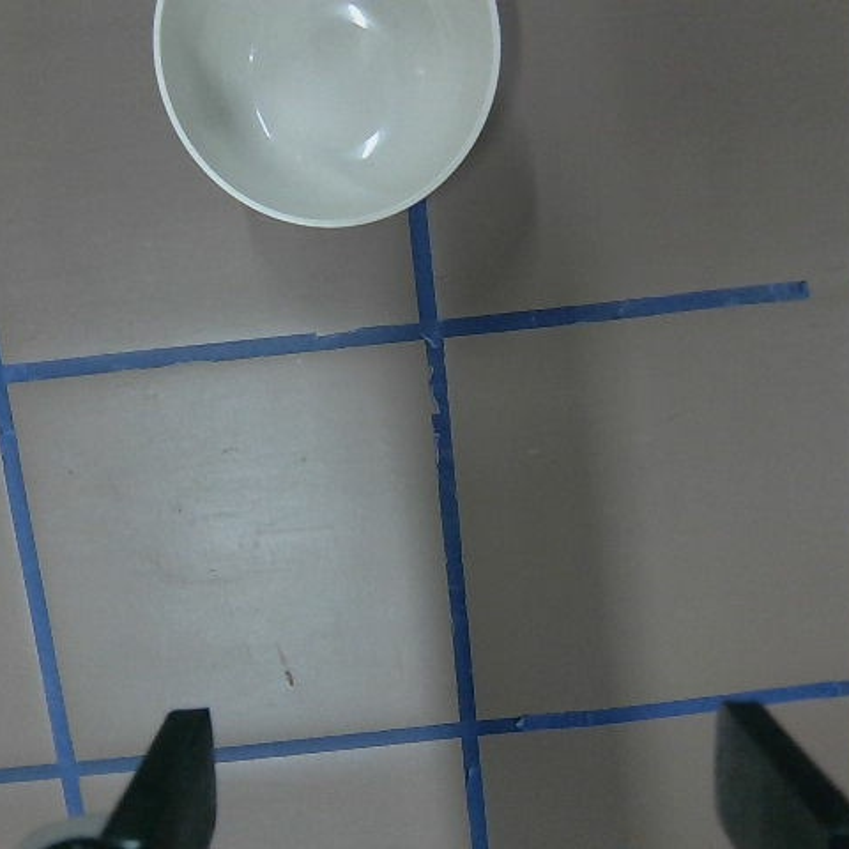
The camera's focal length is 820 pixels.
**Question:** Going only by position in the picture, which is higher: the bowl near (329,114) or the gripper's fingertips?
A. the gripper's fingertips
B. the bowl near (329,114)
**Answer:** B

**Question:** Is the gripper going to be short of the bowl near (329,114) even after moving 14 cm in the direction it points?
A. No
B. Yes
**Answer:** B

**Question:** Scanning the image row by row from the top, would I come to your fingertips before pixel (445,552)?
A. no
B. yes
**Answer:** A

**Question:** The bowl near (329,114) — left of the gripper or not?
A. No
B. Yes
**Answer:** B

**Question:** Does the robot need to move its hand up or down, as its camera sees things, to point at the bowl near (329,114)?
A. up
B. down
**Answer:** A

